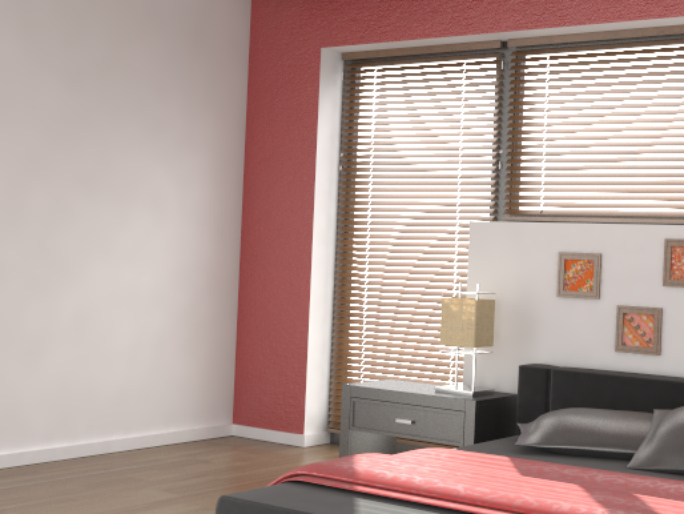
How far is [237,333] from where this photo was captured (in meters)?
6.50

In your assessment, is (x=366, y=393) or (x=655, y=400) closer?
(x=655, y=400)

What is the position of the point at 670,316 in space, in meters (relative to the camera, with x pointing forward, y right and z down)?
(4.96, 1.38, 0.25)

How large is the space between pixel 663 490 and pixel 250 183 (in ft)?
11.3

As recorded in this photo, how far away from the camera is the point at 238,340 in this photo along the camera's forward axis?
649 cm

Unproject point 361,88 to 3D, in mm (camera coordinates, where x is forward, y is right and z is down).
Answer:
(6349, 104, -906)

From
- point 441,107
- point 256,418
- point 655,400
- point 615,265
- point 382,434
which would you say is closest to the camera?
point 655,400

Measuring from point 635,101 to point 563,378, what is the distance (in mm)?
1357

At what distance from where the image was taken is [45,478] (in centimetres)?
505

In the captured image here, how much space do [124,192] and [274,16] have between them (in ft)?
4.46

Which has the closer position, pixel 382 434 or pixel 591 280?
pixel 591 280

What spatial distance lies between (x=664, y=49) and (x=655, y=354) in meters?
1.38

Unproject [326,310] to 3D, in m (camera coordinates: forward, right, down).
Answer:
(6.34, -0.08, 0.29)

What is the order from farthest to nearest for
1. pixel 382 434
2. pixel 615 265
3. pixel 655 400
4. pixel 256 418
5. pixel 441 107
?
pixel 256 418 > pixel 441 107 > pixel 382 434 > pixel 615 265 > pixel 655 400

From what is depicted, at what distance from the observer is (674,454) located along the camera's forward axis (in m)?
4.07

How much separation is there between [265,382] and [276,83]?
1.62m

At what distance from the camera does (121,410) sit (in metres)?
5.83

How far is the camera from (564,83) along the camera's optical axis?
565cm

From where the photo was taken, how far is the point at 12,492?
4755 millimetres

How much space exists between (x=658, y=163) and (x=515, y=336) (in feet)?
3.34

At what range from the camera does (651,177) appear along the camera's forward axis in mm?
5381

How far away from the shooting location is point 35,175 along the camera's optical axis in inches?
211

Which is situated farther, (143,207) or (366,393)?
(143,207)
